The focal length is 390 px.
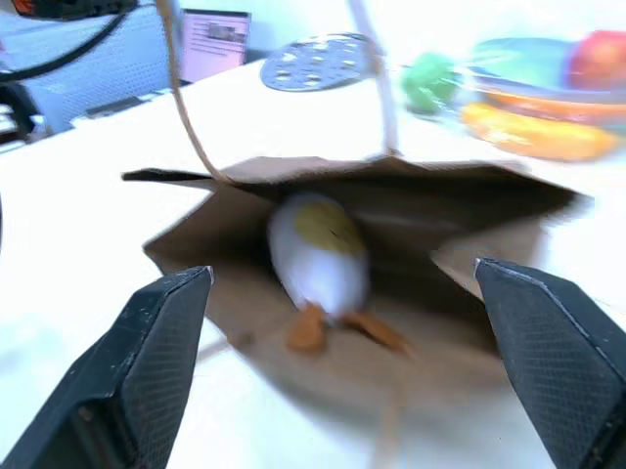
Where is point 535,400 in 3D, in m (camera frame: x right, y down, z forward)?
(0.045, 0.033, 0.076)

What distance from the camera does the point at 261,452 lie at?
20.6cm

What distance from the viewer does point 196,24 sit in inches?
39.47

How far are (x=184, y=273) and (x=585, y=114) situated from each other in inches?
17.85

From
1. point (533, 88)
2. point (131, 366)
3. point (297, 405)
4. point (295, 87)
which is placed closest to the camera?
point (131, 366)

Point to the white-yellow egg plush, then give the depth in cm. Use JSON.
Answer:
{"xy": [319, 250], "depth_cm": 24.4}

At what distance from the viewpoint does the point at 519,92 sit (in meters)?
0.418

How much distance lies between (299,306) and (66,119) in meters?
1.061

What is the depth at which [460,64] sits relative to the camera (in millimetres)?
472

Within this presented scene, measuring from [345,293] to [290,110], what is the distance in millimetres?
412

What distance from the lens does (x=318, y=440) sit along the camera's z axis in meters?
0.207

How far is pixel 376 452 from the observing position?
0.648 feet

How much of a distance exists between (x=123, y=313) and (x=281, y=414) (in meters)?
0.173

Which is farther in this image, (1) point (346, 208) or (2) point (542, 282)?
(1) point (346, 208)

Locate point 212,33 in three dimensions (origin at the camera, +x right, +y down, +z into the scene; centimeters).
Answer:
(-24.2, -51.1, 97.1)

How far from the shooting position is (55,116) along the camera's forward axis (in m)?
0.994

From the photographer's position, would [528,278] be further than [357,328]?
No

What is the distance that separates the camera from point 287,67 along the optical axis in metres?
0.697
